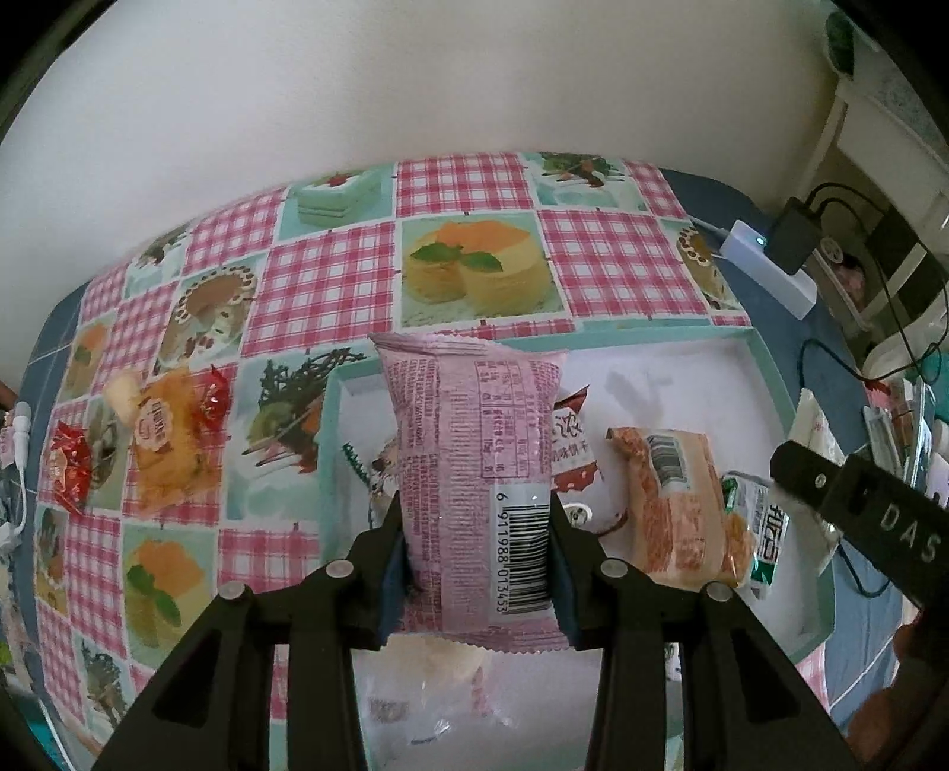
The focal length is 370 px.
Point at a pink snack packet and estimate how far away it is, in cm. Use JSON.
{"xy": [474, 474], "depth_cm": 8.9}
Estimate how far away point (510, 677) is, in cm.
15.0
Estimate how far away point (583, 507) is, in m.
0.162
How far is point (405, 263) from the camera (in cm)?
26.7
